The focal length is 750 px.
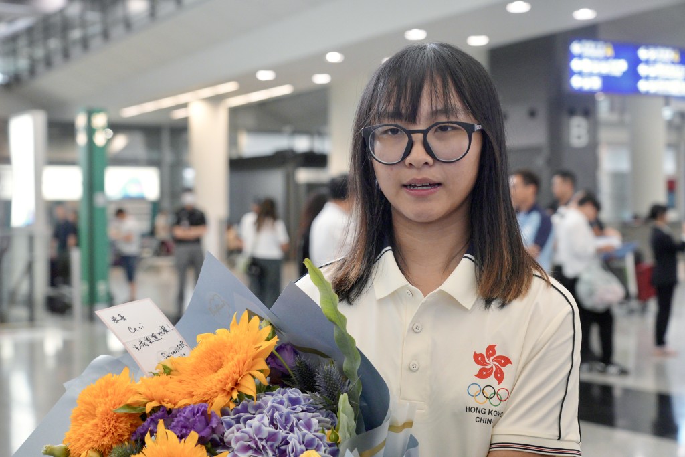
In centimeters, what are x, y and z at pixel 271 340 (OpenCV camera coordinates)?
(-9, 14, 96)

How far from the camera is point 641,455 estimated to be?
436 cm

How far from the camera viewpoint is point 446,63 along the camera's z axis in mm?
1220

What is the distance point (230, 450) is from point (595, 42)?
7.80m

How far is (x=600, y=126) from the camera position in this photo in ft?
71.8

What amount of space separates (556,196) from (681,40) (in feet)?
22.3

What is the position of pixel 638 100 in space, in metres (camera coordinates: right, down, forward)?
(6.05, -2.61, 15.31)

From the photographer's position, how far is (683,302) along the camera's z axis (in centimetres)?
1173

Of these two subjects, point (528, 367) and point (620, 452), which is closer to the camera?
point (528, 367)

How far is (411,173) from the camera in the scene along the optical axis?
46.8 inches

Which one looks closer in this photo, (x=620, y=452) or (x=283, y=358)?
(x=283, y=358)

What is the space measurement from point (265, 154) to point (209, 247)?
4.72m

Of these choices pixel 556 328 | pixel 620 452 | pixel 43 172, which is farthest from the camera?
pixel 43 172

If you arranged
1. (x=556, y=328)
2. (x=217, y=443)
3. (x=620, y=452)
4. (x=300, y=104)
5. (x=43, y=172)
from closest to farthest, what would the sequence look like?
(x=217, y=443)
(x=556, y=328)
(x=620, y=452)
(x=43, y=172)
(x=300, y=104)

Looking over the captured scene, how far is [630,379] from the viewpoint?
6359mm

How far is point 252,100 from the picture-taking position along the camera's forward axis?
16.4 m

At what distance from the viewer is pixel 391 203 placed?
1.28 metres

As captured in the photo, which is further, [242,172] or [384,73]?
[242,172]

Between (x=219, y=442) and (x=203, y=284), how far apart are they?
0.90ft

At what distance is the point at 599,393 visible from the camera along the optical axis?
19.3ft

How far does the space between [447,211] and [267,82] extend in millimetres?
12655

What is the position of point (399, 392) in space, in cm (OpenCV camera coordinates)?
(9, 27, 123)

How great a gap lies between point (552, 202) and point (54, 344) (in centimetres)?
661
